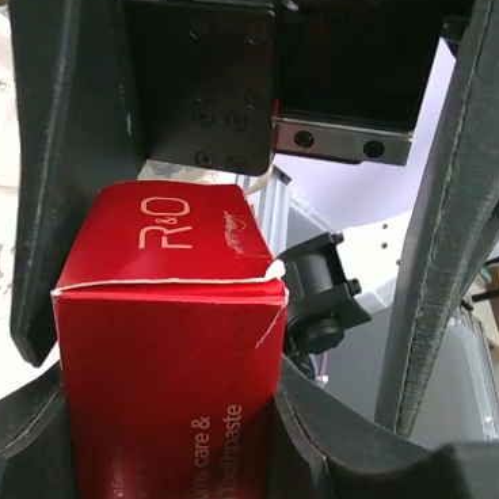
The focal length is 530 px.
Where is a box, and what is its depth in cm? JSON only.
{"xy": [168, 296], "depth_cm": 8.6}
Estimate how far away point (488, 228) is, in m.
0.098
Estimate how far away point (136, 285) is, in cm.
8.8
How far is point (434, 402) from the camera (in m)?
0.734
